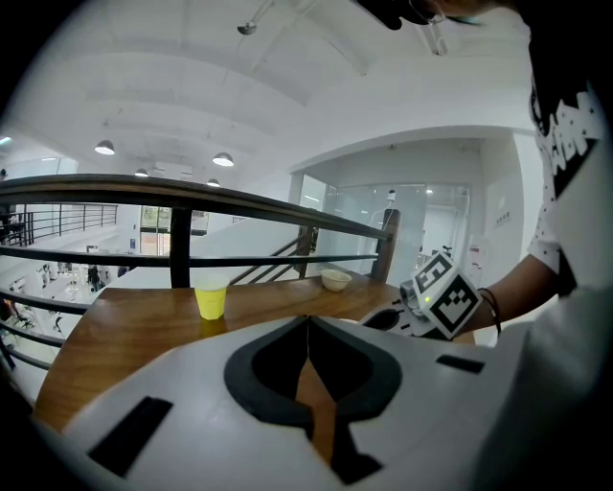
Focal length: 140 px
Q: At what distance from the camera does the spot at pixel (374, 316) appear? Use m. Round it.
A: 0.2 metres
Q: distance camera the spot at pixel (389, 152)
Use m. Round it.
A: 2.6 metres
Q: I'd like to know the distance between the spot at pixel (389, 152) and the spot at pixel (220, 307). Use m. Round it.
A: 3.8 metres
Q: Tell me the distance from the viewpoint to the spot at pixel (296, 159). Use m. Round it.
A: 2.7 metres
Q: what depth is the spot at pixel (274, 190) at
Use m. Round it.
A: 3.6 metres
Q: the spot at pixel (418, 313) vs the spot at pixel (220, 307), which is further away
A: the spot at pixel (220, 307)
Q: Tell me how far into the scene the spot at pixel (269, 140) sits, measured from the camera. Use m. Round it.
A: 3.7 metres
